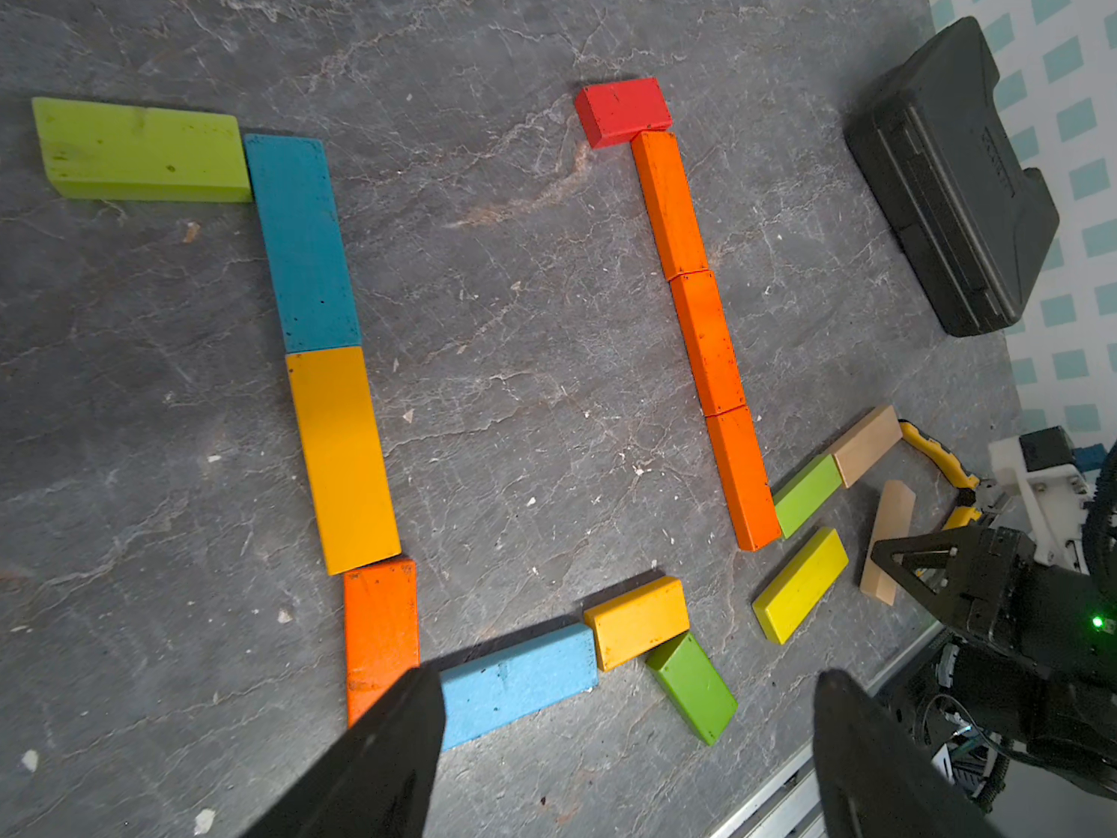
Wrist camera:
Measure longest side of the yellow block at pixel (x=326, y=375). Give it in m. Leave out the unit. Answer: 0.089
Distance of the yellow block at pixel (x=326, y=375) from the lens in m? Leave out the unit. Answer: 0.218
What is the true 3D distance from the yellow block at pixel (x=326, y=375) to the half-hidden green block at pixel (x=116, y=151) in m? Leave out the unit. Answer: 0.104
